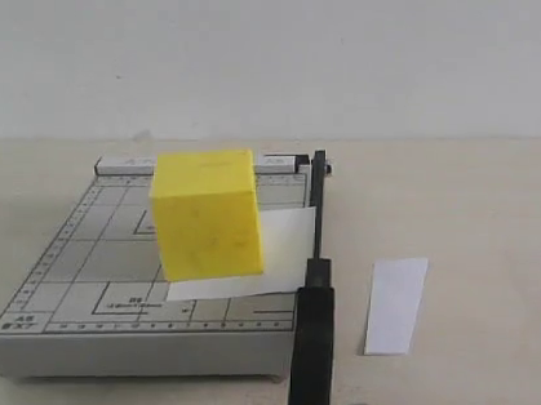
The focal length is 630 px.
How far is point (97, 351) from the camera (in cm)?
36.3
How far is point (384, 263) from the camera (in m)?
0.476
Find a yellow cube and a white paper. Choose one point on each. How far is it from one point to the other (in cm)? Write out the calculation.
Yellow cube: at (204, 196), depth ≈ 36.6 cm
White paper: at (397, 277), depth ≈ 46.2 cm
Difference in the image plane ≈ 12.7 cm
Depth difference = 46.2 - 36.6 = 9.6 cm
Distance = √(difference in the image plane² + depth difference²) = √(12.7² + 9.6²) = 15.9 cm
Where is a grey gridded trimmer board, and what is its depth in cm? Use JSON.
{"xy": [89, 312], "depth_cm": 37.3}
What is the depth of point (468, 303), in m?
0.435
